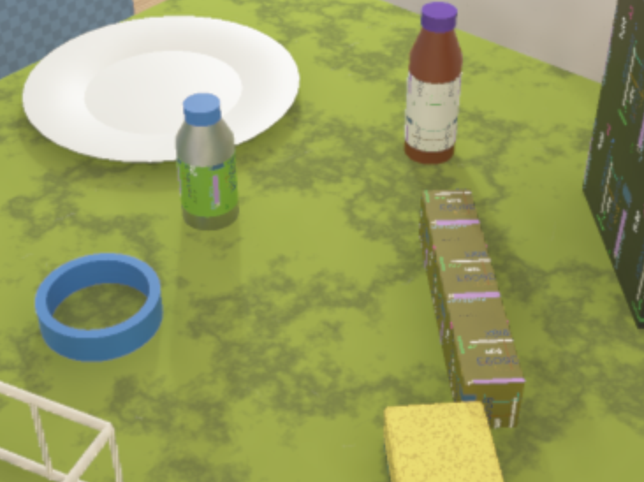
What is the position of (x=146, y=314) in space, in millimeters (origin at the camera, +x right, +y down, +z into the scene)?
(-127, 53, 764)

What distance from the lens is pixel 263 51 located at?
3.528 feet

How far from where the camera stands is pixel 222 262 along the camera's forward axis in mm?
843

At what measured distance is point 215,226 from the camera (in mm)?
871

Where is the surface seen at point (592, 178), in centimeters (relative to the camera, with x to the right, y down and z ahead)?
(22.7, -5.3, 88.3)

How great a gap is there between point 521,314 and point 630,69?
0.654 feet

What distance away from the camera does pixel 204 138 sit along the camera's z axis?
0.821m

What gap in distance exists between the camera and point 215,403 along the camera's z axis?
0.731 meters

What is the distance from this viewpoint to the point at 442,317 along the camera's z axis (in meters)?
0.761

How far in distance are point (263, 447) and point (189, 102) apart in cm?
27.9

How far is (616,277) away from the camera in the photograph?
82.8 cm

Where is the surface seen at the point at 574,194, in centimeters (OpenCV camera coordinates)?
(21.9, -4.0, 91.1)

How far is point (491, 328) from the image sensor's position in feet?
2.365

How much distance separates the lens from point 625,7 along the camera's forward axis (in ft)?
2.556
